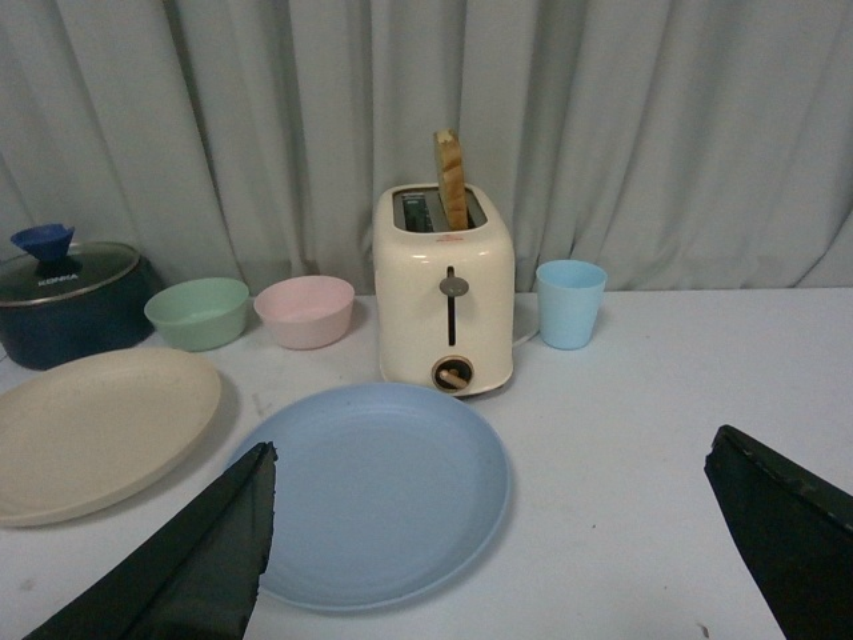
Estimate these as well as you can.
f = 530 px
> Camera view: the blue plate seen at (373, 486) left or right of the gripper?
To center on the blue plate seen at (373, 486), the arm must translate left.
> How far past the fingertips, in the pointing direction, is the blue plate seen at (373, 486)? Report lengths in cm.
The blue plate seen at (373, 486) lies ahead of the gripper tips, along the gripper axis, by 23.0 cm.
